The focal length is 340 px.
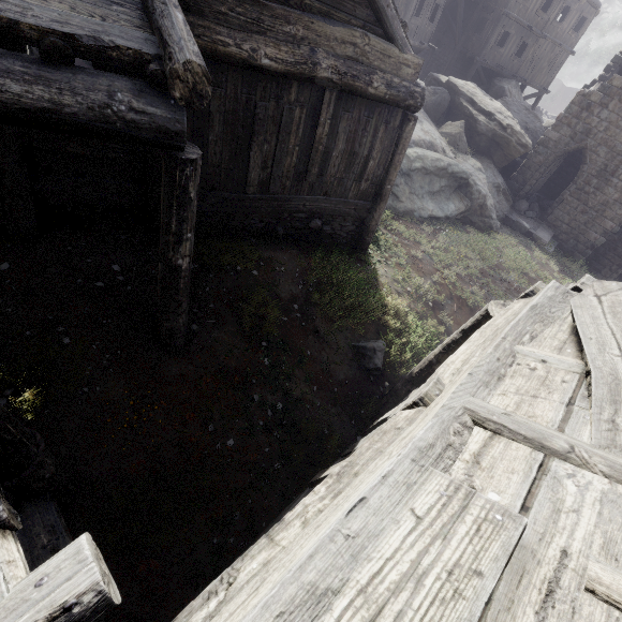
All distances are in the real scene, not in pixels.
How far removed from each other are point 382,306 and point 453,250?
20.2 feet

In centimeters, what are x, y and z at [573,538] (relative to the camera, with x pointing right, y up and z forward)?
(108, -94, 137)

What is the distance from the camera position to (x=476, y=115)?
18.3 metres

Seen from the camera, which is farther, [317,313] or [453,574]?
[317,313]

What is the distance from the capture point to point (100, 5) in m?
3.53

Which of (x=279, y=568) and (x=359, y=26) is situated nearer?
(x=279, y=568)

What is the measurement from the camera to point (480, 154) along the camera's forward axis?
18963 mm

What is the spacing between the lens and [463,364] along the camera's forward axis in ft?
9.46

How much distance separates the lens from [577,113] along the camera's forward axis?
1695 cm

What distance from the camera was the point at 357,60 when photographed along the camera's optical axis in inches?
232

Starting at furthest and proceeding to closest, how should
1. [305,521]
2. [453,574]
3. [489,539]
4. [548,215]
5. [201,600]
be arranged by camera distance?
1. [548,215]
2. [305,521]
3. [201,600]
4. [489,539]
5. [453,574]

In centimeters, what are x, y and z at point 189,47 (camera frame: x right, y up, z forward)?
(-117, 252, 336)

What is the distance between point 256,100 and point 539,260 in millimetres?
15803

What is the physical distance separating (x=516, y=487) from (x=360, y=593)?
0.90 metres

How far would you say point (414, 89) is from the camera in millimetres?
6628

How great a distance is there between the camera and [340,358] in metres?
7.27

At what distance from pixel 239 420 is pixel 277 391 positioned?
85cm

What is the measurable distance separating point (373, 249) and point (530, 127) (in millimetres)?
20414

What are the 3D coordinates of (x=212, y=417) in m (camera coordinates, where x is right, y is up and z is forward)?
(-1.59, -1.74, 5.61)

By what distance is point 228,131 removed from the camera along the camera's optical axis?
5951mm

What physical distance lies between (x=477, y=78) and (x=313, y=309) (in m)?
32.2

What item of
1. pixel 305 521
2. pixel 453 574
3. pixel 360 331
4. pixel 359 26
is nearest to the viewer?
pixel 453 574

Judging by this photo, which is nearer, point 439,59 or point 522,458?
point 522,458
